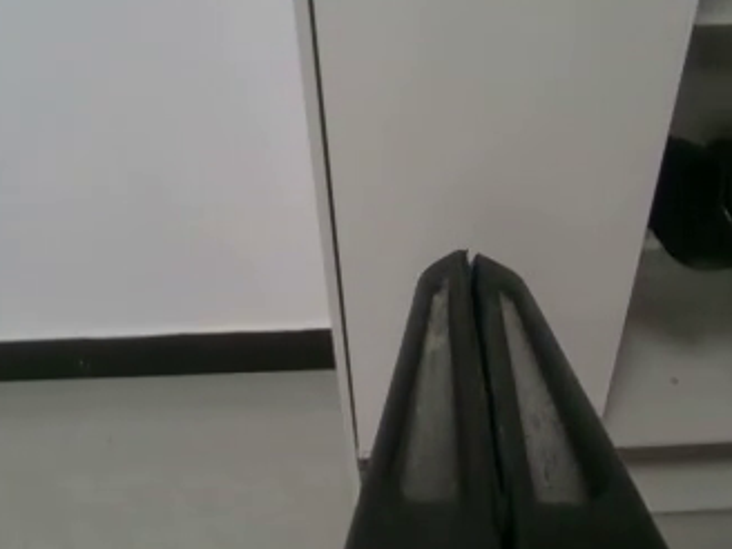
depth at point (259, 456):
106.3 centimetres
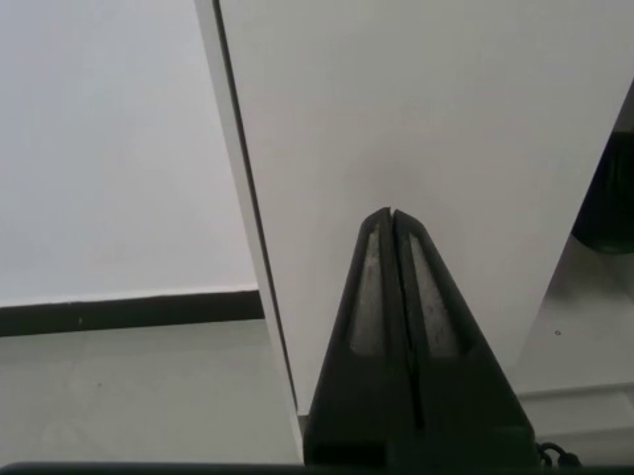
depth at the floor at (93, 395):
81.1 centimetres
